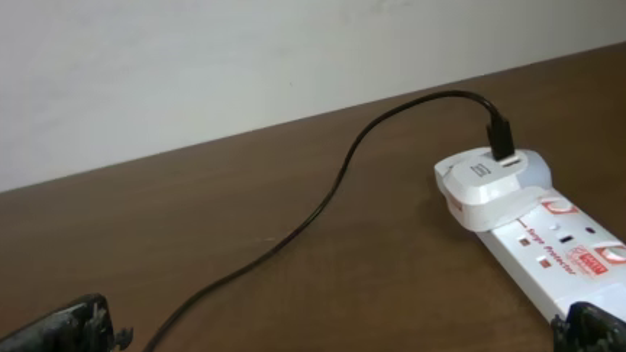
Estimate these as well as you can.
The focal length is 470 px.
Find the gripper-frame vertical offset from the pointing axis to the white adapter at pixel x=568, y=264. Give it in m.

down by 0.107

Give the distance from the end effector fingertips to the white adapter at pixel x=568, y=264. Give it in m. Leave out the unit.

0.232

